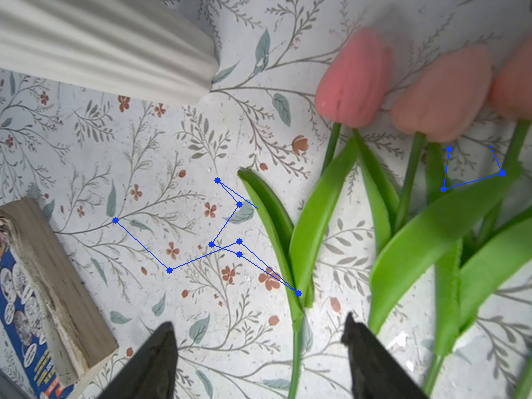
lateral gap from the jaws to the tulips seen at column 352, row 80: Right 0.043 m.
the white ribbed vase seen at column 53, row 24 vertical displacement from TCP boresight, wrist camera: Up 0.091 m.
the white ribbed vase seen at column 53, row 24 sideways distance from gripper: Left 0.087 m.
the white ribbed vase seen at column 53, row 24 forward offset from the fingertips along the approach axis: 0.063 m.
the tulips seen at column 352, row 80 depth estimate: 0.141 m.
